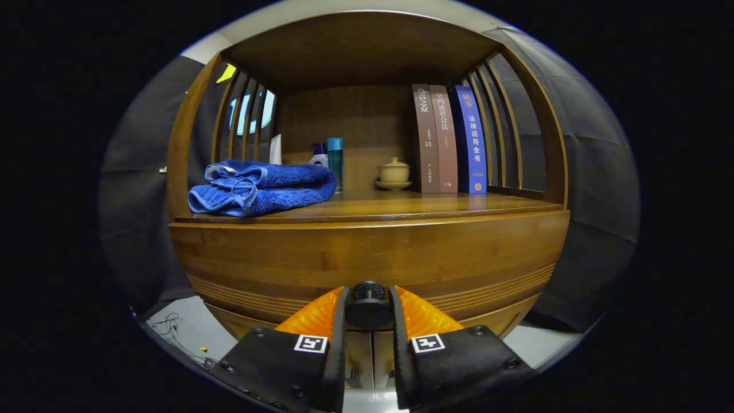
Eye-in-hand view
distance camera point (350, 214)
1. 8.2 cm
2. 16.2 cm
2
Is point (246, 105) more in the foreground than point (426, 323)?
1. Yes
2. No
2
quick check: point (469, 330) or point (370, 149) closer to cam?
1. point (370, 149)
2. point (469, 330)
2
